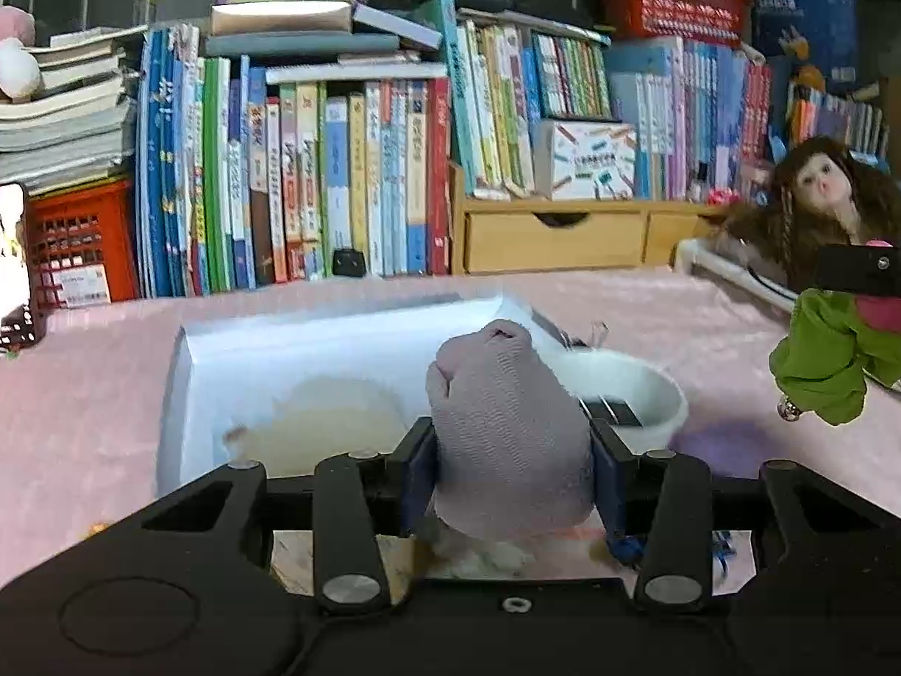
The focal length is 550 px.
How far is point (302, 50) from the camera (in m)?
0.511
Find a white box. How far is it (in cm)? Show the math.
Pixel: (582, 160)
Edges: (533, 159), (634, 163)
Size in the image = √((634 - 533)² + (163 - 159)²) = 101 px
True size ≈ 12.9 cm
Depth = focal length × true size / size in the image = 550 × 12.9 / 101 = 70.2 cm
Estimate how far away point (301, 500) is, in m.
0.089
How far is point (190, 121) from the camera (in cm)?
47.1
